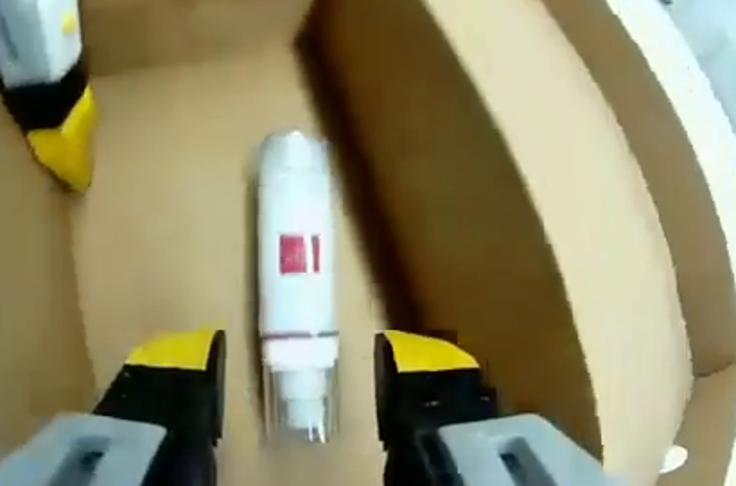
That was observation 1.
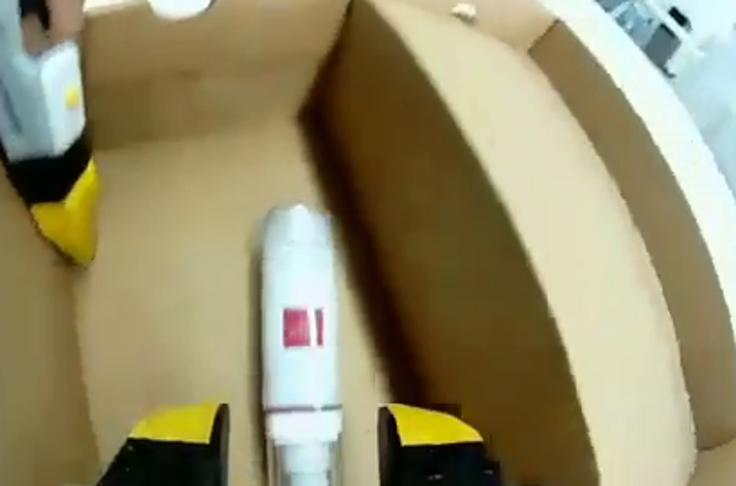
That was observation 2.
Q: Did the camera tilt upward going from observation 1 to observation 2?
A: yes
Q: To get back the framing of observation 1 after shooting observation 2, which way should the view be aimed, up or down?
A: down
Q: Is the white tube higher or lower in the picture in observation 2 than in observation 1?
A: lower
